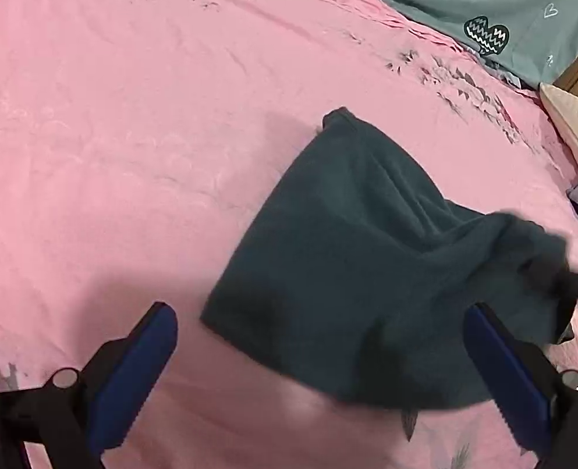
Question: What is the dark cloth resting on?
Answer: It is resting on a pink fabric surface.

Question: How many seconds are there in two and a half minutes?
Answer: There are 150 seconds in two and a half minutes.

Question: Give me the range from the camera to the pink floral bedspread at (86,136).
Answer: Maybe 20.3 centimeters.

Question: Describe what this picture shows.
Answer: A dark cloth lies partly bunched on a pink fabric surface with a floral print, with the gripper's blue-padded fingers at the lower edges and a teal heart-patterned fabric at the top right.

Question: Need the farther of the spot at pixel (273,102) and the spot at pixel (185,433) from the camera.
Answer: The spot at pixel (273,102) lies farther out.

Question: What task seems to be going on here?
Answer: The gripper seems to be handling or folding a piece of cloth.

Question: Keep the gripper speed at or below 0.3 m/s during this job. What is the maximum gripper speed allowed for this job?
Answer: The maximum gripper speed is 0.3 m/s.

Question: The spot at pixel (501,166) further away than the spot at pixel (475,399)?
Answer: yes

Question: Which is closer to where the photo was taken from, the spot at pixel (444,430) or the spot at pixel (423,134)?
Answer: The spot at pixel (444,430) is nearer.

